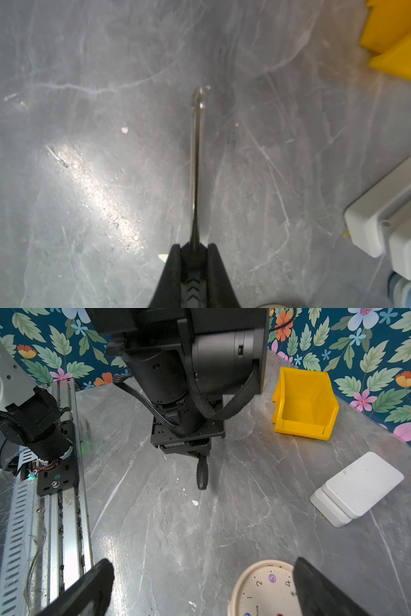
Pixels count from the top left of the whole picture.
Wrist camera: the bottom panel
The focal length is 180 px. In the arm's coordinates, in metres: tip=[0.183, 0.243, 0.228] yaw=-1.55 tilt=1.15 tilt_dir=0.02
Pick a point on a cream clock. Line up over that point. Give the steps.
Cream clock: at (263, 598)
Going straight down, the gripper lands at: (197, 601)
Gap right in the image: about 0.090 m
Gap up in the image: about 0.000 m
Image right, in the arm's axes = (cos(yaw), sin(yaw)) = (cos(-1.55), sin(-1.55)) = (0.021, -1.000)
Image up, in the arm's axes = (-sin(yaw), cos(yaw)) = (1.000, 0.021)
Move = gap right * image right + gap up * image up = 0.090 * (0.021, -1.000) + 0.000 * (1.000, 0.021) = (0.002, -0.090) m
Target = tip + move = (0.183, 0.243) + (0.002, -0.090) = (0.185, 0.153) m
Distance to move = sqrt(0.002^2 + (-0.090)^2) = 0.090 m
Lined up before the move (within 0.02 m)? 0.090 >= 0.02, so no
